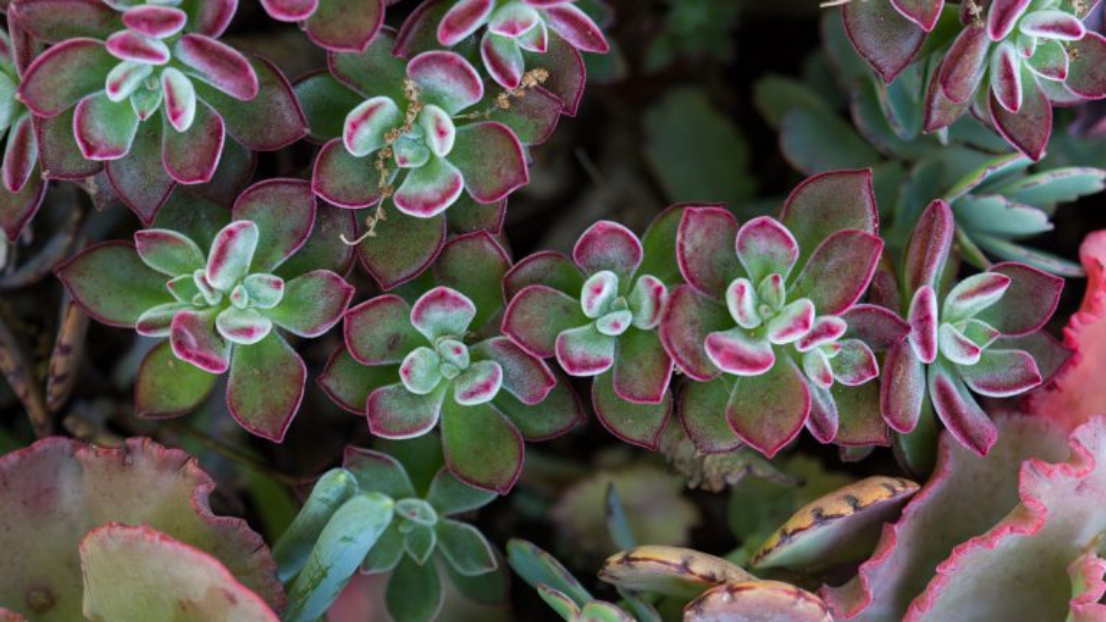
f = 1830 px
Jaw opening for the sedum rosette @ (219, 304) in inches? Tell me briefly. Roughly 2.8 inches.
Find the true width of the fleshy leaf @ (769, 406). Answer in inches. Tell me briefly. About 0.8 inches, judging by the image.
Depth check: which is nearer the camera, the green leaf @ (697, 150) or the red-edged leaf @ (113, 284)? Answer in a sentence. I'd say the red-edged leaf.
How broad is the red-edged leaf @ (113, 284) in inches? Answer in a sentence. My estimate is 0.9 inches.
